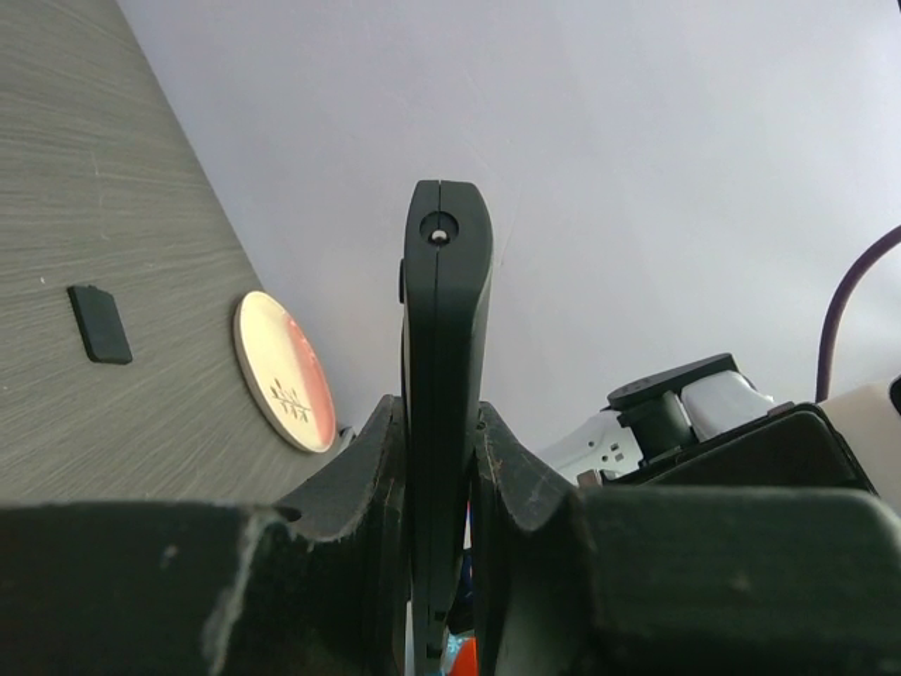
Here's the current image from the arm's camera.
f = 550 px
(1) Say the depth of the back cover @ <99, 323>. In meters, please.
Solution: Maybe 0.388m.
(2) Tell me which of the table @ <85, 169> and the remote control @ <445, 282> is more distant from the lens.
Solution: The table is further away.
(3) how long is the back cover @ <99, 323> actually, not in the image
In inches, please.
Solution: About 2.4in, I think.
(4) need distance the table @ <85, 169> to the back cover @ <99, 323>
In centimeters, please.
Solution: It's about 15.8cm.
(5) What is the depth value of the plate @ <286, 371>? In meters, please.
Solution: Close to 0.670m.
